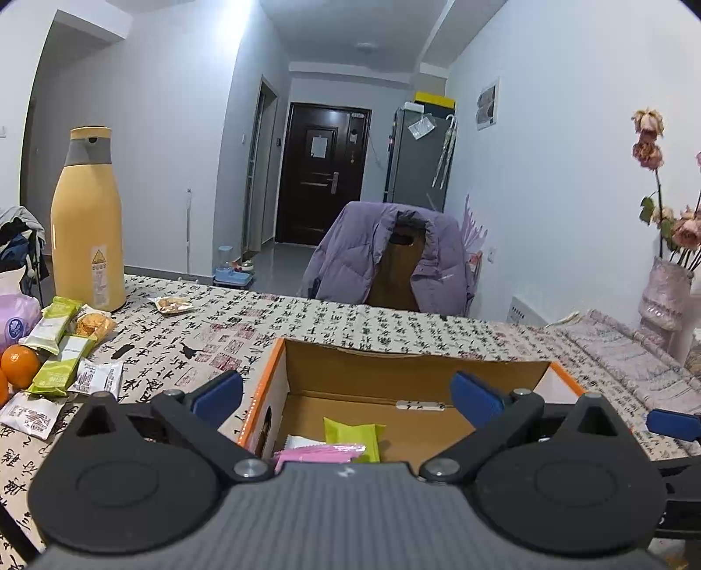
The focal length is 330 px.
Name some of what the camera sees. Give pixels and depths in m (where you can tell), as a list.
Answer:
- green packet [353,436]: 0.251 m
- tall yellow bottle [88,219]: 0.377 m
- pink packet [320,454]: 0.218 m
- purple jacket [354,252]: 1.150 m
- small snack [171,304]: 0.498 m
- purple tissue pack [15,318]

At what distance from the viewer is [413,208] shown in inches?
44.79

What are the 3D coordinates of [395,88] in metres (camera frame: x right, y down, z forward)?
(0.680, -2.908, 4.002)

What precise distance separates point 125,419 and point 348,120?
192.25 inches

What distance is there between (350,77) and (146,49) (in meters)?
2.85

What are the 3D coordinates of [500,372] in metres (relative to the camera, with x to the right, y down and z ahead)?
(0.177, 0.093, 0.344)

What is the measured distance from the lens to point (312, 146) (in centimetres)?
437.9

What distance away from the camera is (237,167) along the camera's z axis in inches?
113.37

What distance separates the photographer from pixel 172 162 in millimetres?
2342

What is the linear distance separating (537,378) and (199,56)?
3.10m

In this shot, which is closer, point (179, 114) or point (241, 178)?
point (179, 114)

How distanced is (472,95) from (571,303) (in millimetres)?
2067

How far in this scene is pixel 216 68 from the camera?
6.896ft

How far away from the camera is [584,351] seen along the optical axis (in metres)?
0.55

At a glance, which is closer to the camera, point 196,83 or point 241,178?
point 196,83

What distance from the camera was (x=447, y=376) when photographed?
345 mm

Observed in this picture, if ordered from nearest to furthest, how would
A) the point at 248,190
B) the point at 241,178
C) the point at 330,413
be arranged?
the point at 330,413
the point at 241,178
the point at 248,190

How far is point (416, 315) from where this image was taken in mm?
643
